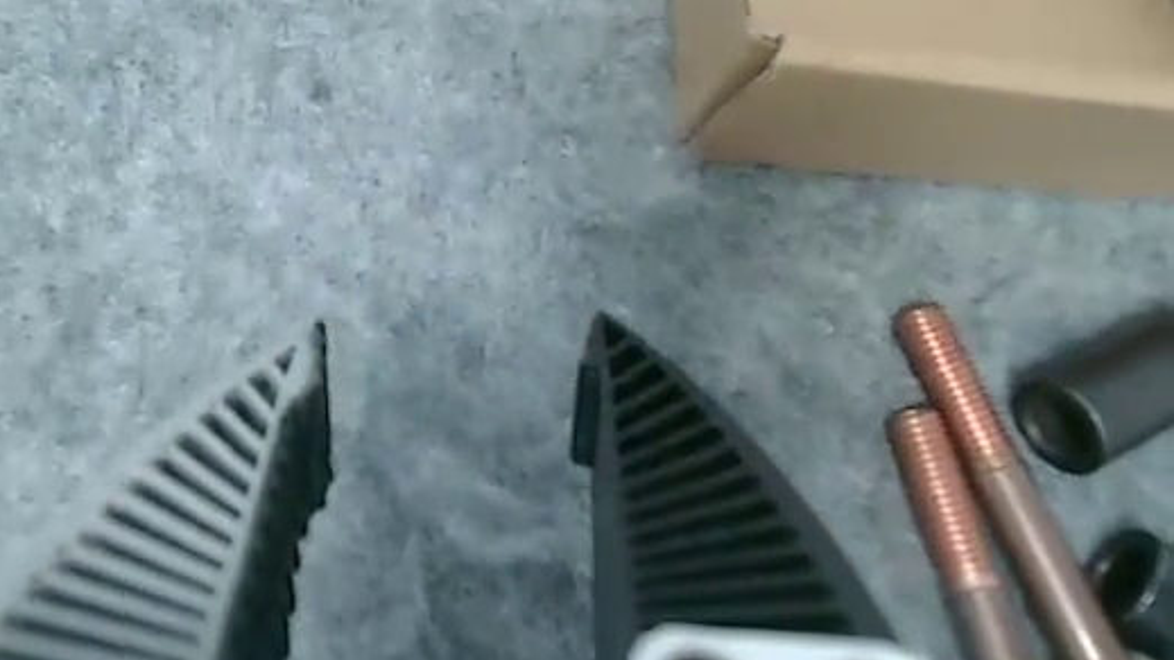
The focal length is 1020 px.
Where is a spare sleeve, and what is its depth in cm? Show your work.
Location: (1095, 398)
Opposite edges: (1081, 341), (1132, 447)
Apparent span = sqrt((1132 - 1081)**2 + (447 - 341)**2) = 118 px
True span ~ 2.1 cm
Distance = focal length * true span / apparent span = 1020 * 2.1 / 118 = 18.2 cm
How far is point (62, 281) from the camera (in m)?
0.169
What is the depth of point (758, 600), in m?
0.084
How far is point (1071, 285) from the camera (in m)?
0.188
